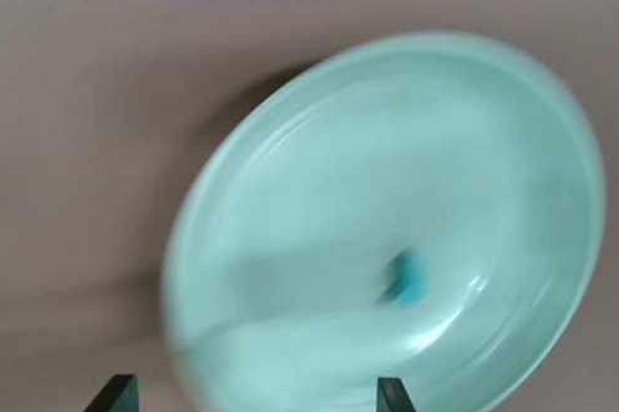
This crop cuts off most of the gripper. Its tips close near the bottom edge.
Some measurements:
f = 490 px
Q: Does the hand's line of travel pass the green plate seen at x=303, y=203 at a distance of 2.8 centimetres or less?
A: No.
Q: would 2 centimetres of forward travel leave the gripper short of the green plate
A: Yes.
